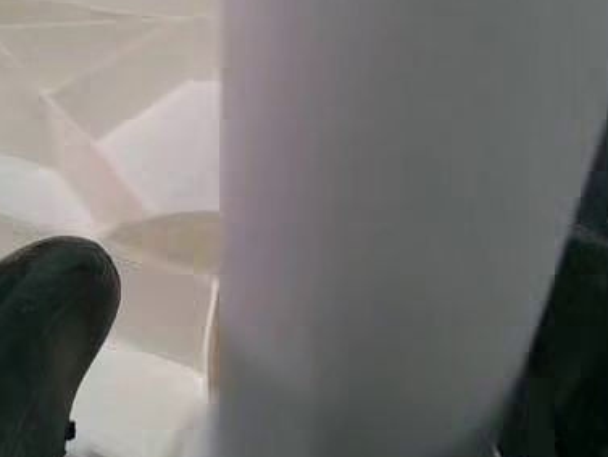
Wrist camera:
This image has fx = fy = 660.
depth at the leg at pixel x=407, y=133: 2in
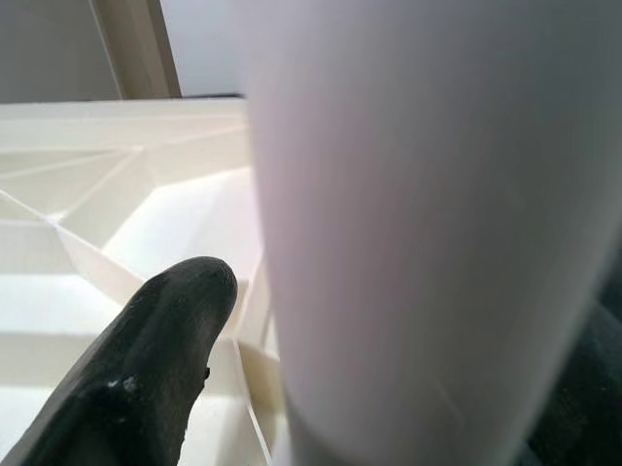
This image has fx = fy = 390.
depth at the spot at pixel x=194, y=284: 3in
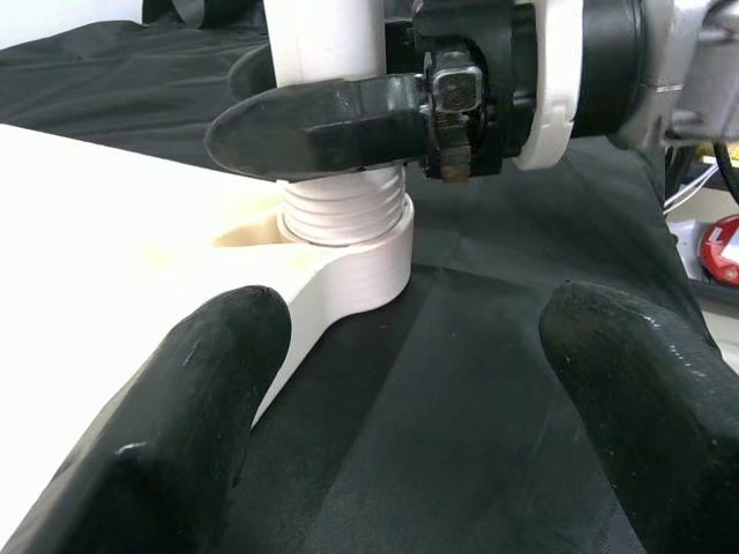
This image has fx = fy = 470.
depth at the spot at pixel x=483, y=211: 11in
